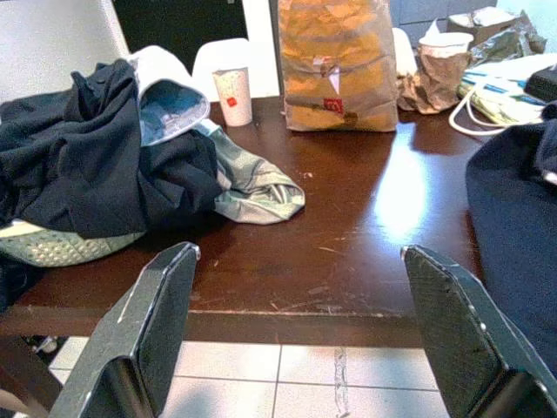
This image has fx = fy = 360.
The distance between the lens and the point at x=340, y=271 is 34.9 centimeters.
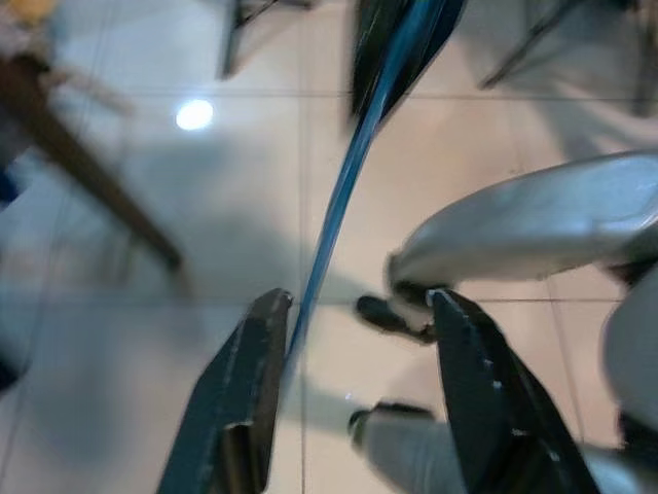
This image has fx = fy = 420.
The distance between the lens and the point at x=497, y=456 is 7.1 centimeters.
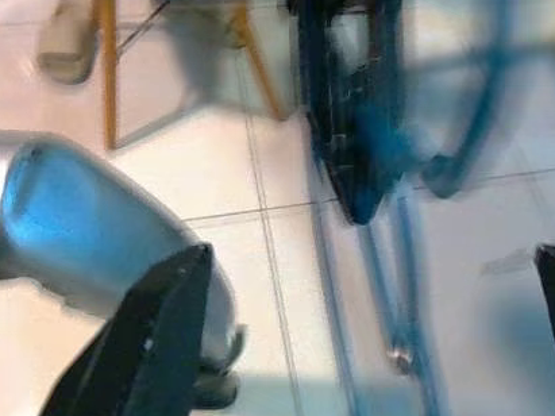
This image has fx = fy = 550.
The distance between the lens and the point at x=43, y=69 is 110.5 centimeters.
